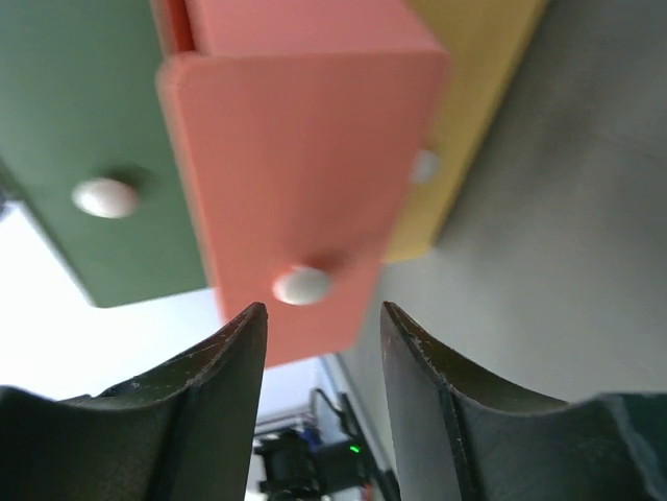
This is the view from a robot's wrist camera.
Calculate the distance from the yellow drawer located at (469, 94) to the green drawer located at (105, 125). [cm] No need to be exact. Around 15 cm.
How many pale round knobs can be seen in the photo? Three pale round knobs can be seen.
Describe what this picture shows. Two dark gripper fingers point towards a tilted set of green, red and yellow drawers with pale round knobs, with a grey surface to the right and some black equipment in the background.
Please report the distance between the lens and the surface at (484, 358). [cm] No need to be exact. Roughly 25 cm from the viewpoint.
Say whether the surface at (38, 252) is located less than 40 cm from the camera that shot this. True or false? False.
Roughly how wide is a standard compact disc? A standard compact disc is about 12 centimetres across.
Under 31 cm from the camera, the yellow drawer located at (469, 94)? True or false? True.
